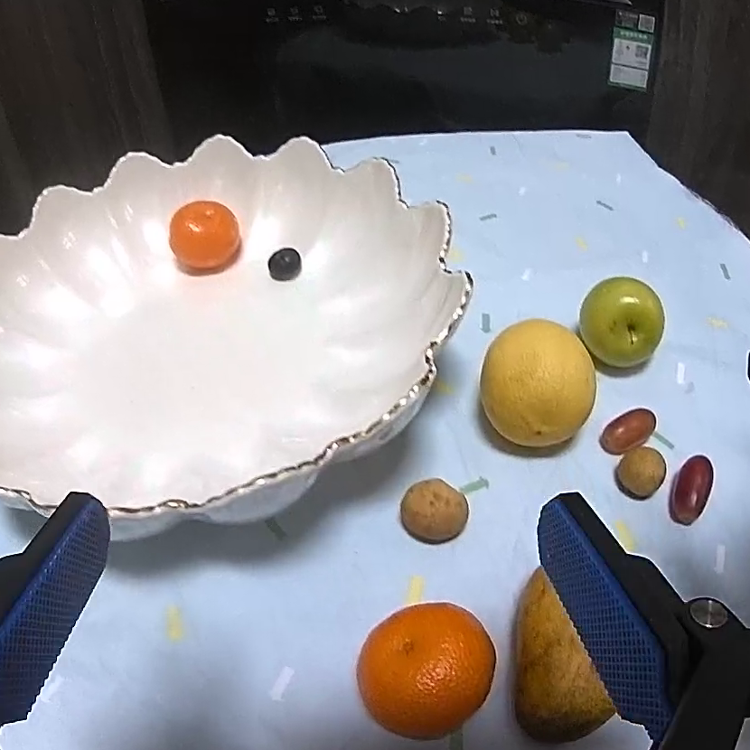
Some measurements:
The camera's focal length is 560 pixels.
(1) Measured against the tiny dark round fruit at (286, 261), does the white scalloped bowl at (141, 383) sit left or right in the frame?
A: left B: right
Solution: A
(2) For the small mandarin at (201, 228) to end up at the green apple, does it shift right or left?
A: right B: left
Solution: A
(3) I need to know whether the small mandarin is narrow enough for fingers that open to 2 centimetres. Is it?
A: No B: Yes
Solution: A
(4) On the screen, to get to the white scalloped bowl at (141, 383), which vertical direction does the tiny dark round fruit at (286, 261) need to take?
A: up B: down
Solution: B
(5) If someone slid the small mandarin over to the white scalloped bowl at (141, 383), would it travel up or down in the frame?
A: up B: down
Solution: B
